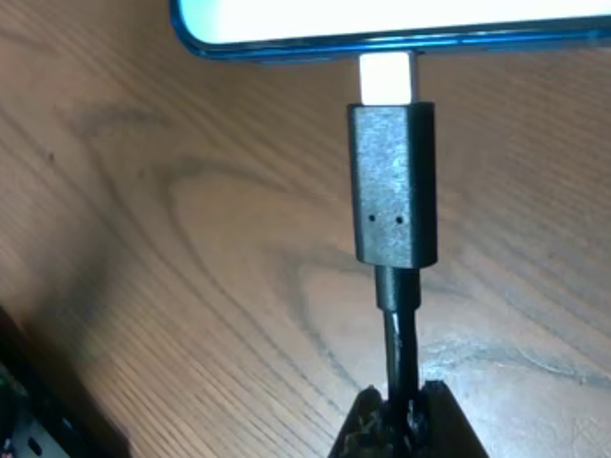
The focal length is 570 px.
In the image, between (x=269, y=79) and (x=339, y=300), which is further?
(x=269, y=79)

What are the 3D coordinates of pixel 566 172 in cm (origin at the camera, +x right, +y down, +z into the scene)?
(11.7, -2.5, 24.2)

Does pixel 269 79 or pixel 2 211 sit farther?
pixel 2 211

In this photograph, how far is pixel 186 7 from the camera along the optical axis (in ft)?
0.302

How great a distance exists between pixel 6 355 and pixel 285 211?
0.808ft

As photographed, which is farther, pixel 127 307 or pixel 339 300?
pixel 127 307

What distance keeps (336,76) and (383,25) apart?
0.246 m

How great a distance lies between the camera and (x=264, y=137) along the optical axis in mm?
340

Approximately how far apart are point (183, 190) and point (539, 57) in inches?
8.94

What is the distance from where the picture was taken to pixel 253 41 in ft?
0.284

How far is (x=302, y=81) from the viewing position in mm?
327

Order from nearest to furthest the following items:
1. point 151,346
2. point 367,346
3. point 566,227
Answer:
point 566,227 < point 367,346 < point 151,346

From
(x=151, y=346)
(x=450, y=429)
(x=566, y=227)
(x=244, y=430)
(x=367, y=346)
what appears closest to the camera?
(x=450, y=429)

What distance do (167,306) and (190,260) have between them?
0.109 ft

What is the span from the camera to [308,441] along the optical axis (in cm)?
30.6

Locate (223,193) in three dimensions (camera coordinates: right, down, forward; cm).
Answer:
(-4.8, -2.1, 35.4)

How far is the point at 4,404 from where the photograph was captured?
399 mm

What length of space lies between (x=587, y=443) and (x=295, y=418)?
0.491 ft

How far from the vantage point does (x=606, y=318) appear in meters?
0.228

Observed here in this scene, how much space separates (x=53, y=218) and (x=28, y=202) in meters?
0.033

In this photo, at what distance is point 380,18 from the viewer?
7.6cm

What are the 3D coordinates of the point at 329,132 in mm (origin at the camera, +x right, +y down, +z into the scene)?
(14, -53, 315)

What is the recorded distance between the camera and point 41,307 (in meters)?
0.441
